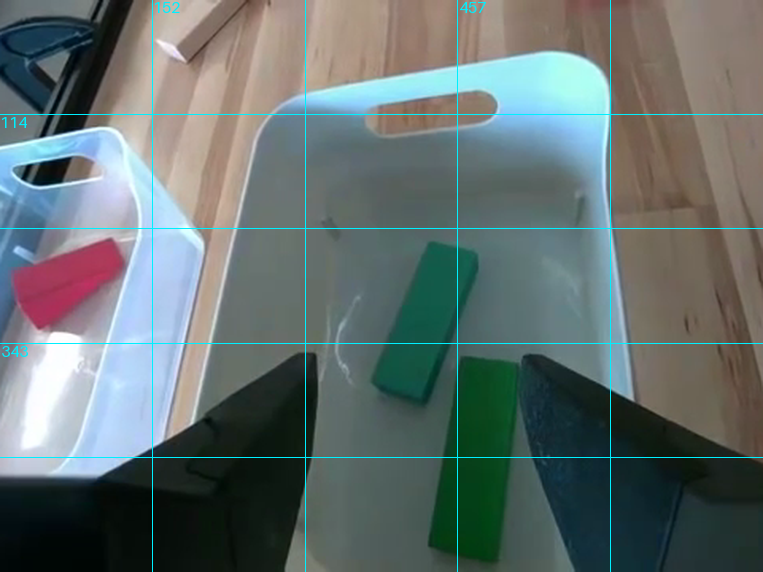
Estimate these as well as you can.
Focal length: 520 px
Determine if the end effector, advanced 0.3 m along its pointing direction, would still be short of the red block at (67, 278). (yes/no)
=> no
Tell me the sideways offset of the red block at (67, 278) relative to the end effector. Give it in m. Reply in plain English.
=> Close to 0.200 m to the left.
